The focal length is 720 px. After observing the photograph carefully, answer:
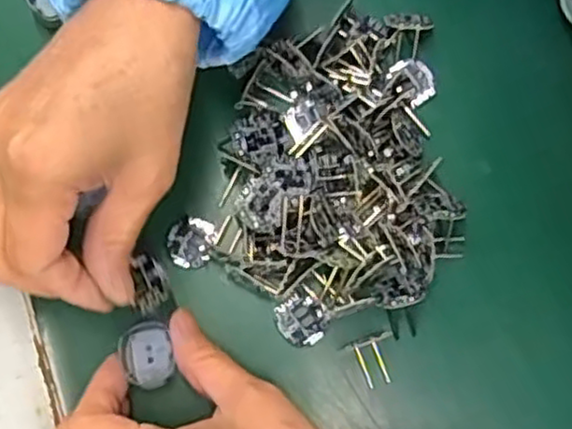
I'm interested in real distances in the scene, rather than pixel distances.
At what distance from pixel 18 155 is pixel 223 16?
9.8 cm

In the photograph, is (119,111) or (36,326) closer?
(119,111)

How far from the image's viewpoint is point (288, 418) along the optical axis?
0.279 m

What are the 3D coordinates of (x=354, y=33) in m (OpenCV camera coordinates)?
(0.034, -0.090, 0.359)

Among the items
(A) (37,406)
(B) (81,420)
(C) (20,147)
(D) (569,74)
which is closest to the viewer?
(C) (20,147)

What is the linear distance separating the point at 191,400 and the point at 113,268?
0.268ft

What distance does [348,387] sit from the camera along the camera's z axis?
1.071 feet

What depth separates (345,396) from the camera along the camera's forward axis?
0.326m

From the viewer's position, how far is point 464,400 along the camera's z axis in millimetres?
331

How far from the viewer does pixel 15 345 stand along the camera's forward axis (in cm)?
32.9

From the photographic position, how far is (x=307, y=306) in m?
0.334

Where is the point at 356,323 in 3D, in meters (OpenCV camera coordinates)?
(0.033, 0.050, 0.334)

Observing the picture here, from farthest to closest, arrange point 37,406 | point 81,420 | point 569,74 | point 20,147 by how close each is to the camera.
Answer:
1. point 569,74
2. point 37,406
3. point 81,420
4. point 20,147

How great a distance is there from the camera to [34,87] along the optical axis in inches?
10.02

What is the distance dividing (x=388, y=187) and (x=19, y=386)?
191 mm

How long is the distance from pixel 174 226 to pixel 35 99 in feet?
0.351

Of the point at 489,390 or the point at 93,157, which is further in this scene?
the point at 489,390

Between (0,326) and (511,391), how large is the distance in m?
0.237

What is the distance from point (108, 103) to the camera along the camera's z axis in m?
0.254

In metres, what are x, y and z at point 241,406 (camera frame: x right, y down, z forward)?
(-0.018, 0.076, 0.286)

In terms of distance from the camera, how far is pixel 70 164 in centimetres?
24.9

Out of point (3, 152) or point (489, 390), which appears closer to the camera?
point (3, 152)

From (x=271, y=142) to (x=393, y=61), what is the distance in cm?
7.6
